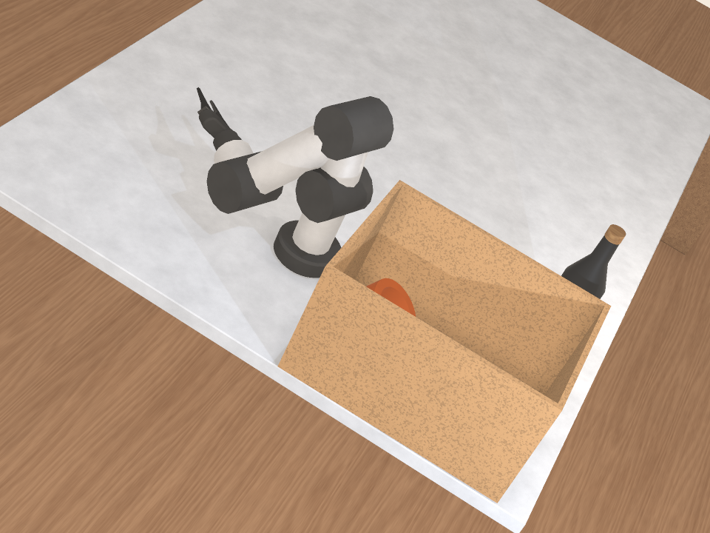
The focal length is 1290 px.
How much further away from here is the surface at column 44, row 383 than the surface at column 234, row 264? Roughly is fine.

0.9 m

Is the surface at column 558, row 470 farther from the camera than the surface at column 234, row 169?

yes

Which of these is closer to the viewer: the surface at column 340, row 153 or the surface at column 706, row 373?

the surface at column 340, row 153

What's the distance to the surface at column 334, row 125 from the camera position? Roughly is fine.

2.1 m

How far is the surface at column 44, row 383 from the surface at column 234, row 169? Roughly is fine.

1.1 m

